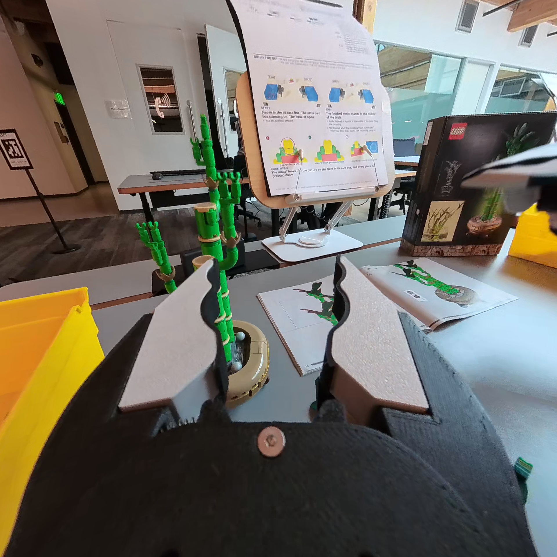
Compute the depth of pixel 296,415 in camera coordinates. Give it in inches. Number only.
8.7

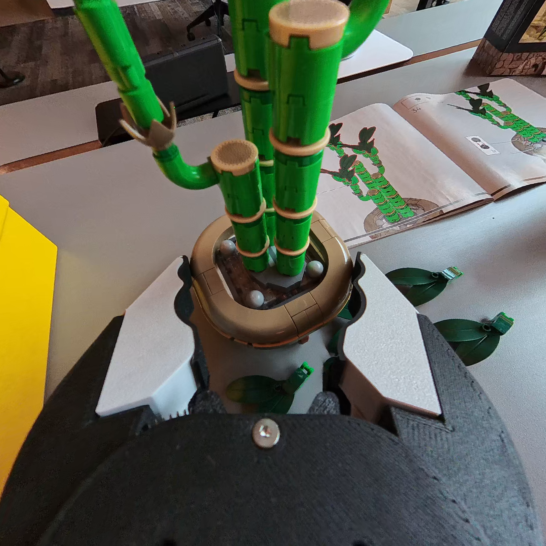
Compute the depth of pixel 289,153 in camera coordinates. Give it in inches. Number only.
2.5

